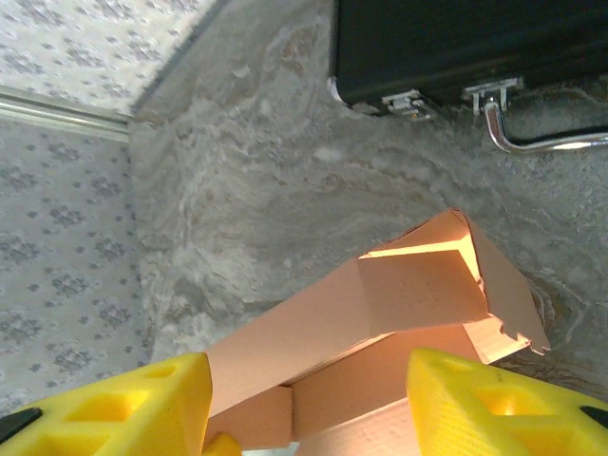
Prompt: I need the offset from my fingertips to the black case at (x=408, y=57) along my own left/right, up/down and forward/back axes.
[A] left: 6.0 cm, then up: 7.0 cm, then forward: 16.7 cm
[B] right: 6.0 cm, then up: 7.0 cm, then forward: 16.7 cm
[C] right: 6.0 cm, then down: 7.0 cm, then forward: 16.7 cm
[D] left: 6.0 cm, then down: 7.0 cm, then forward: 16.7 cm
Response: B

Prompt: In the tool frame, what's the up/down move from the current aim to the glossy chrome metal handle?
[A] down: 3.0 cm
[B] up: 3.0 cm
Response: B

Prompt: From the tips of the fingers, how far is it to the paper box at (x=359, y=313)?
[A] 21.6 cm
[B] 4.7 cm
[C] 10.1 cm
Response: B

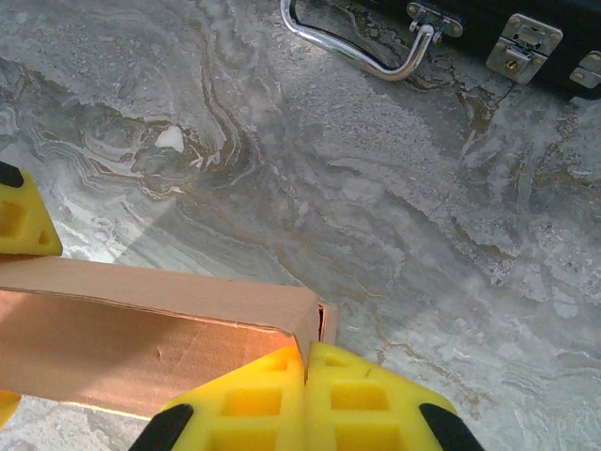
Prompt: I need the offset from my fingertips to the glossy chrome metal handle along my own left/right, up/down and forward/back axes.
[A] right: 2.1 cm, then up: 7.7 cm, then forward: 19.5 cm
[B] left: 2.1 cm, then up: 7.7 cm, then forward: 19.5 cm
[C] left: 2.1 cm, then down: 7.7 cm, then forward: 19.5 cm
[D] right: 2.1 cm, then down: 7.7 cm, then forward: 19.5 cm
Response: A

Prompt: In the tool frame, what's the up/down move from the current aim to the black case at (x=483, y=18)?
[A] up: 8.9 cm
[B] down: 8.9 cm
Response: A

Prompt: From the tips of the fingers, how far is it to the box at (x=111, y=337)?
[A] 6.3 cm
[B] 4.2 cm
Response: A

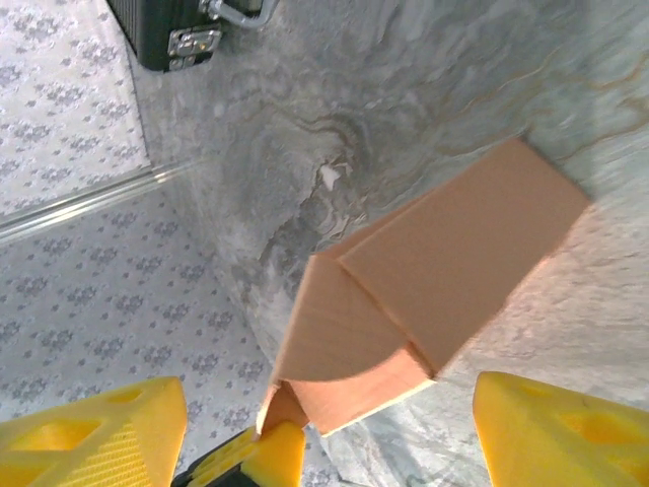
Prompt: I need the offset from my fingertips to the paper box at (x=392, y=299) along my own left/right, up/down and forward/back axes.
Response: right: 1.7 cm, then up: 1.2 cm, then forward: 2.2 cm

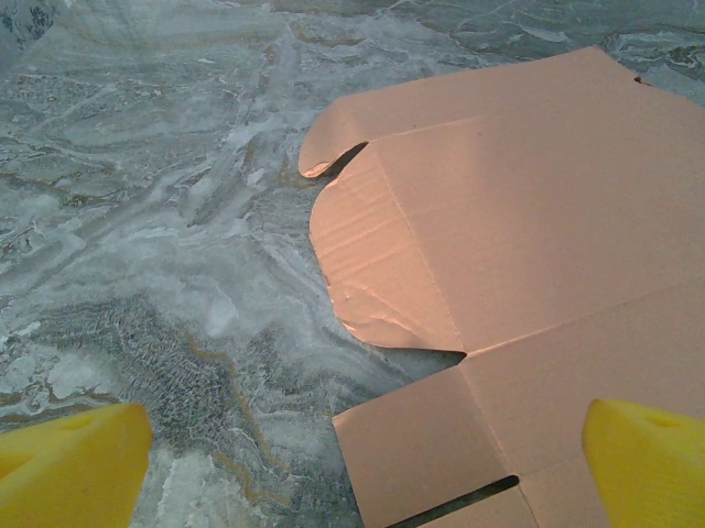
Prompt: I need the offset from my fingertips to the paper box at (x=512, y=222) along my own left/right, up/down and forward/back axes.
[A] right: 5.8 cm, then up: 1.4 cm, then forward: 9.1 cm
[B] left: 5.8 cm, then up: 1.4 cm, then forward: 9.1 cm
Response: A

